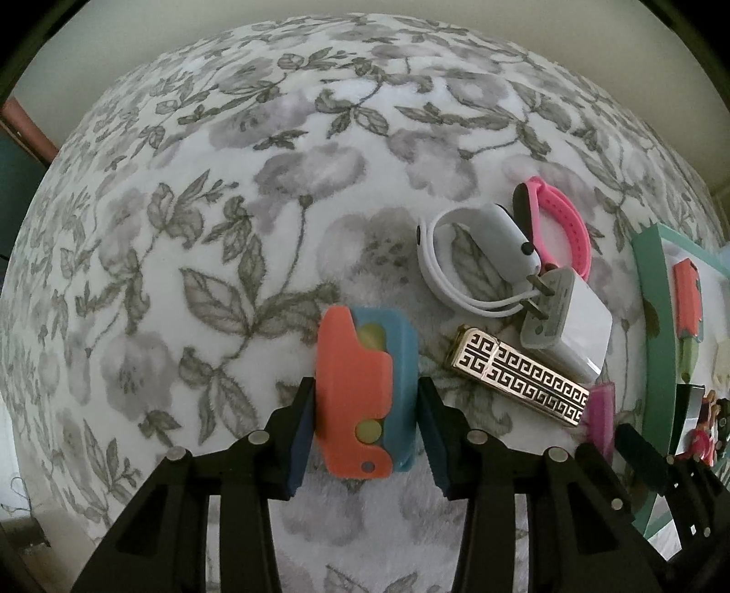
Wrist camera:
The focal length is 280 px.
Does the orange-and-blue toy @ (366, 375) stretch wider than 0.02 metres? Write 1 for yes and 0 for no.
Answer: 1
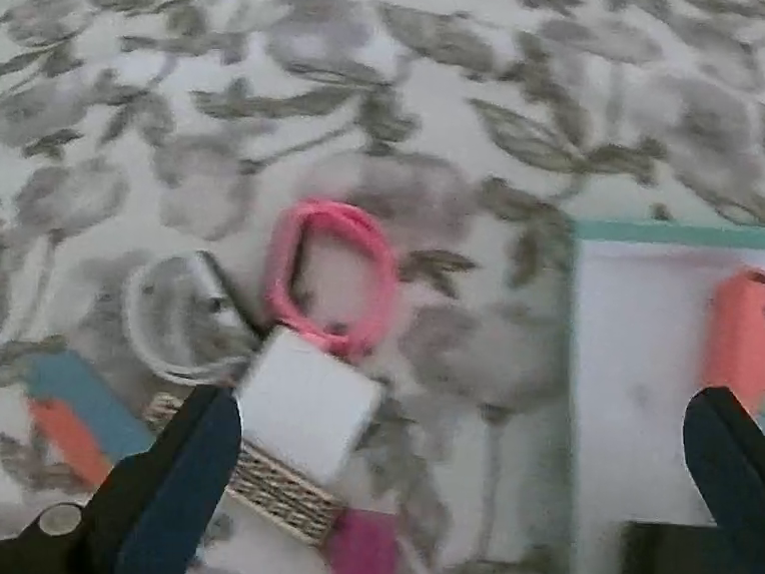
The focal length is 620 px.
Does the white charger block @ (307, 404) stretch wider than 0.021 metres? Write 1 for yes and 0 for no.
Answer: 1
